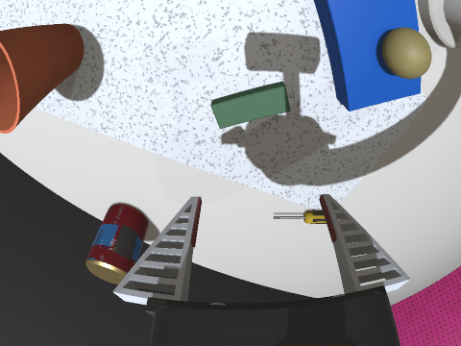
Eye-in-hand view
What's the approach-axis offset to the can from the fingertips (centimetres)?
The can is 6 centimetres ahead.
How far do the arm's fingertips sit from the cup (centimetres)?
My estimate: 18 centimetres.
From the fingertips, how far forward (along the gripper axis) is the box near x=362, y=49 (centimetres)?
Roughly 10 centimetres ahead of the tips.
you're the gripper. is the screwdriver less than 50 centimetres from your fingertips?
Yes.
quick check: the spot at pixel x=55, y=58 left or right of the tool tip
Left.
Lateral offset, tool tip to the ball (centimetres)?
11 centimetres right, roughly.
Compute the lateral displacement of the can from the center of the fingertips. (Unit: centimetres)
18 centimetres left to line up with the can.
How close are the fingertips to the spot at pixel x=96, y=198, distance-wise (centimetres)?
My estimate: 31 centimetres.
